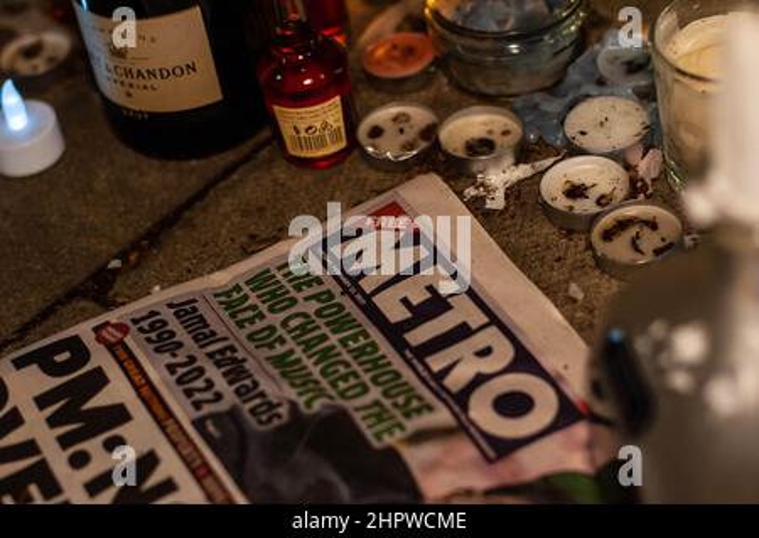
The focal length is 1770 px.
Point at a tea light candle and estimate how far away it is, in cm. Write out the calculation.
Pixel: (635, 236)
Endpoints: (594, 252), (680, 223)
Span in pixels = √((680 − 594)² + (252 − 223)²) = 91 px
Real span ≈ 3.8 cm
Depth = focal length × real span / span in pixels = 1770 × 3.8 / 91 = 73.9 cm
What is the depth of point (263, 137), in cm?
84.1
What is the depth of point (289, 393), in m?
0.700
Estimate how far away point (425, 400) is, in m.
0.693
